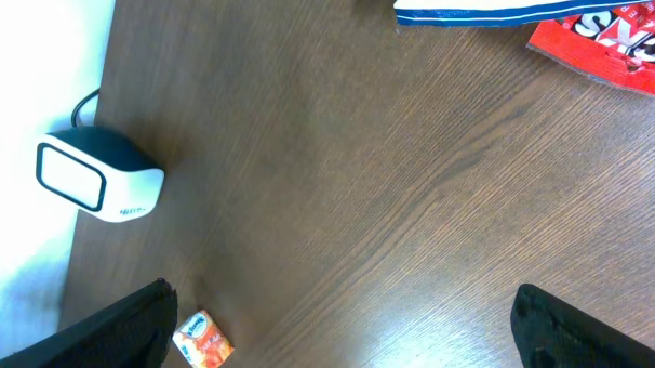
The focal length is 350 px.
distance left right from fingers to the cartoon-printed packet at column 625, row 44? Right by 6.2in.
how far in front of the tool tip is the cartoon-printed packet at column 625, row 44, along the approach 5.4in.
In its own camera frame, must the tool tip rise or drop to point straight at the cartoon-printed packet at column 625, row 44? Up.
